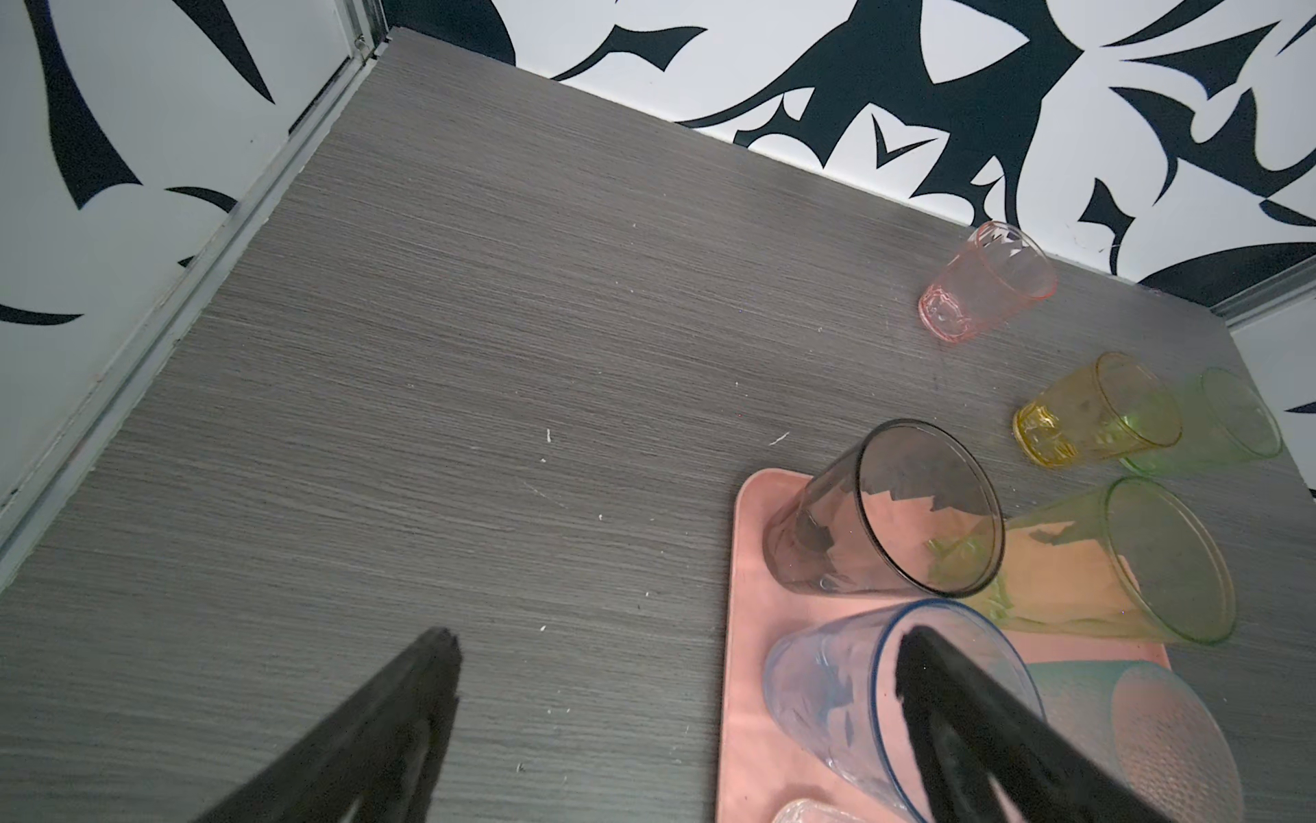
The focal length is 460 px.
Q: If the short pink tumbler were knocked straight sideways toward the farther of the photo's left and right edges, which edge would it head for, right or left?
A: Left.
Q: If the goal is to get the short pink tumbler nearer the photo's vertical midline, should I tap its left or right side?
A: Right.
